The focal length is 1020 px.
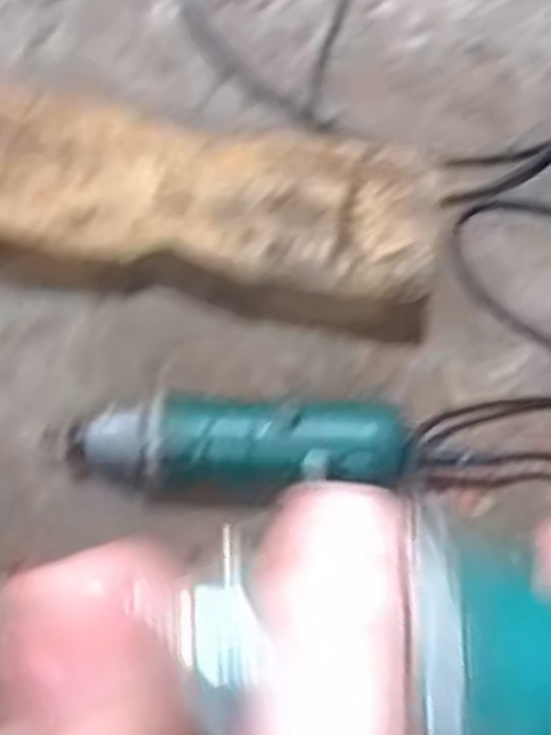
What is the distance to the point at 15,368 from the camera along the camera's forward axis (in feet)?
2.156

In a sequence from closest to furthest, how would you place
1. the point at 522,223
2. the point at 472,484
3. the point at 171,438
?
the point at 171,438, the point at 472,484, the point at 522,223

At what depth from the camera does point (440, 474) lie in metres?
0.635

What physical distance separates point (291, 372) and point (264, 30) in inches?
10.95

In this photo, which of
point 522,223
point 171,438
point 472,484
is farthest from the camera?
point 522,223

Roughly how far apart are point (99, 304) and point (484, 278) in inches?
10.25

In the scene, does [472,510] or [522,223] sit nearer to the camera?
[472,510]

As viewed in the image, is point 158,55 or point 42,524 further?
point 158,55

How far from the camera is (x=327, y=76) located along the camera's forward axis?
74.2 centimetres

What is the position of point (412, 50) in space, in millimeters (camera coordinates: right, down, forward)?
(102, -236, 748)

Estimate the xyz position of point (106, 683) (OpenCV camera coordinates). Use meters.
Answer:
(-0.018, 0.034, 0.112)

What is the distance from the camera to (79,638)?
11.1 cm

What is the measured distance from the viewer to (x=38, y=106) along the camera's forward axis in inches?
25.38

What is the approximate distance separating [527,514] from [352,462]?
0.412ft

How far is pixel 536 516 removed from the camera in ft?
2.046

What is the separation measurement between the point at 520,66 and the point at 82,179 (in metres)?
0.348

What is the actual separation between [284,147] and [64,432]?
222 mm

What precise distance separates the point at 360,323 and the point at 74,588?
1.830 ft

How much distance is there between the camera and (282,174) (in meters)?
0.631

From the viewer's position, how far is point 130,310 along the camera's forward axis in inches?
26.47

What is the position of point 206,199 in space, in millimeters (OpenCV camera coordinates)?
(-43, -104, 624)

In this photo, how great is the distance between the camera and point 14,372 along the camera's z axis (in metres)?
0.656

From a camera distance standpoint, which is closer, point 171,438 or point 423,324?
point 171,438
